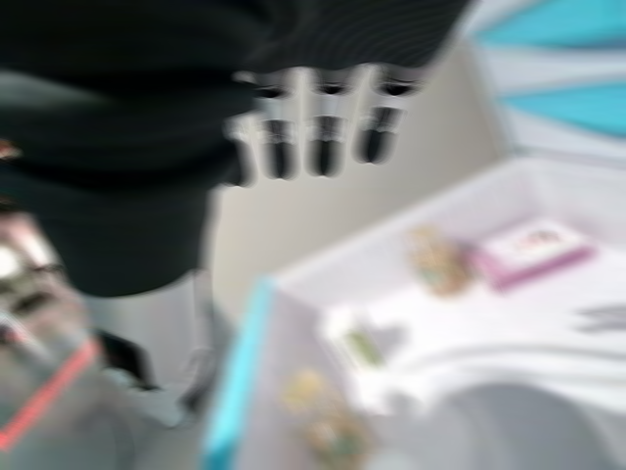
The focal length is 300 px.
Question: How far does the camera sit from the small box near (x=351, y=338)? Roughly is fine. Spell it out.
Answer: thirty-three centimetres

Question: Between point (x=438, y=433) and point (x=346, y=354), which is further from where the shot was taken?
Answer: point (x=346, y=354)

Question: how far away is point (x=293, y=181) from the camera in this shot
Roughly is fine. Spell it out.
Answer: sixty-eight centimetres

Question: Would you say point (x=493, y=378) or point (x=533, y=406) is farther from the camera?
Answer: point (x=493, y=378)

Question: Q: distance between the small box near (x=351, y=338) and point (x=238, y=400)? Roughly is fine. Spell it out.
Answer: fifteen centimetres

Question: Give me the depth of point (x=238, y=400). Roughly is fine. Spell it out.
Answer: twenty-two centimetres

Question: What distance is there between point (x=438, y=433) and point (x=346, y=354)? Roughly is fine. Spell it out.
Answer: eleven centimetres

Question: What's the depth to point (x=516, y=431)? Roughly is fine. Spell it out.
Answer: twenty-two centimetres

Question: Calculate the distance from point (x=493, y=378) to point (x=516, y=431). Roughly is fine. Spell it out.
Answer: five centimetres

